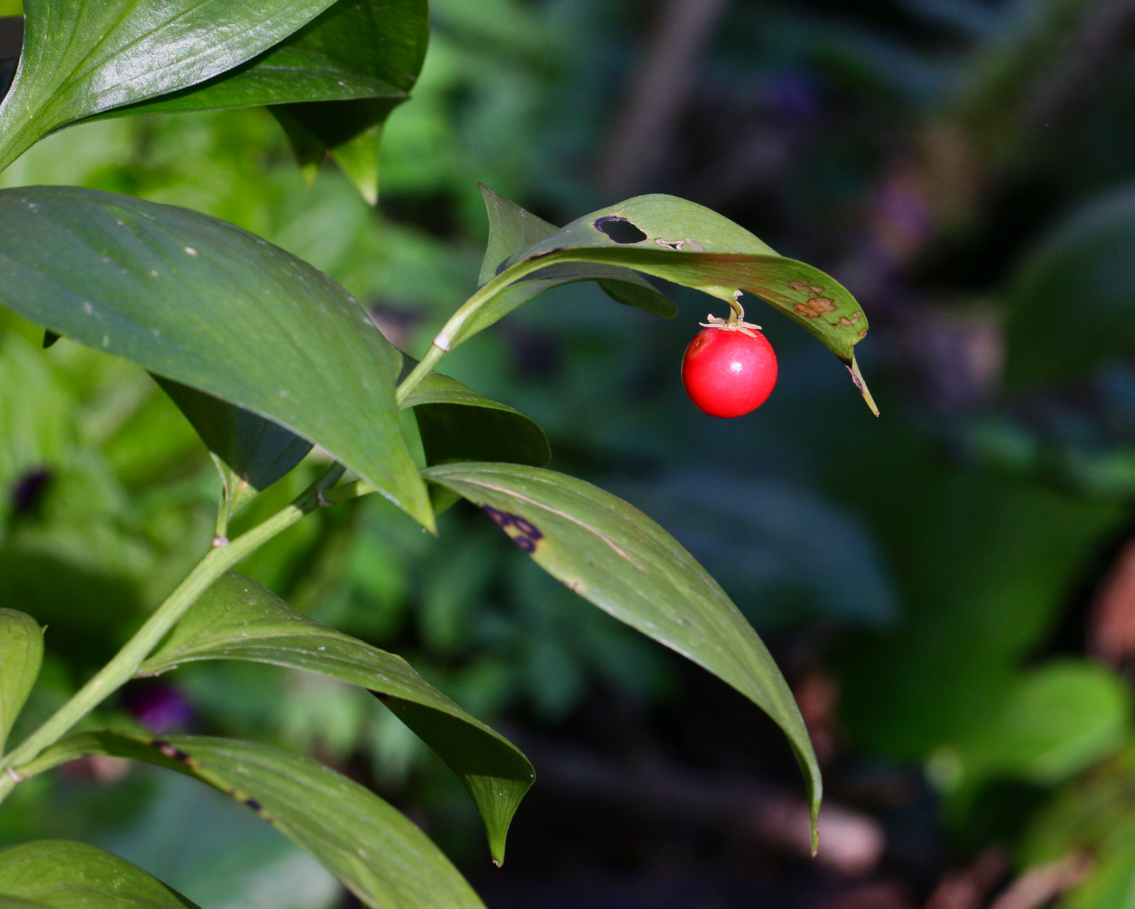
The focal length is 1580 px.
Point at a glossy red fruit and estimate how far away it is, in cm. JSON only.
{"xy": [729, 371], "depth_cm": 19.2}
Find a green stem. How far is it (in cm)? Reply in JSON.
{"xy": [460, 325], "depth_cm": 17.6}
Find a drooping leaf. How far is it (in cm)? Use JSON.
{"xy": [674, 260], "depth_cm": 16.2}
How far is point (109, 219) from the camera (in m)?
0.156
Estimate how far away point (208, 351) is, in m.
0.148
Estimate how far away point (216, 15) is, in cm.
18.3
